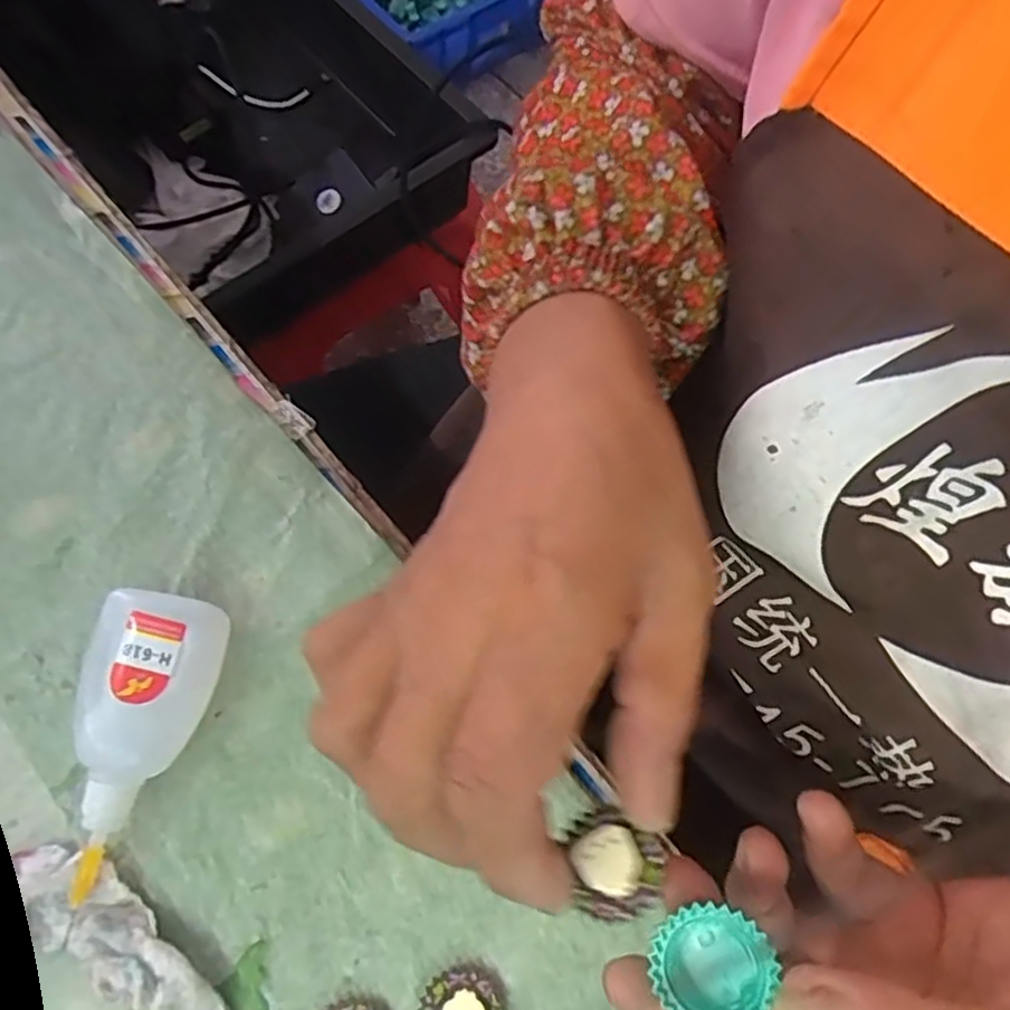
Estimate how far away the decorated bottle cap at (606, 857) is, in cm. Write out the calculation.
Edges: (610, 805), (610, 922)
True size ≈ 3.1 cm
Size in pixels = 922 − 805 = 117 px
Focal length ≈ 760 px
Distance = focal length × true size / size in pixels = 760 × 3.1 / 117 = 20.1 cm
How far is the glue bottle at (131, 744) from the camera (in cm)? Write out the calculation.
Edges: (179, 595), (73, 907)
True size ≈ 11.4 cm
Size in pixels = √((179 − 73)² + (907 − 595)²) = 330 px
Distance = focal length × true size / size in pixels = 760 × 11.4 / 330 = 26.3 cm
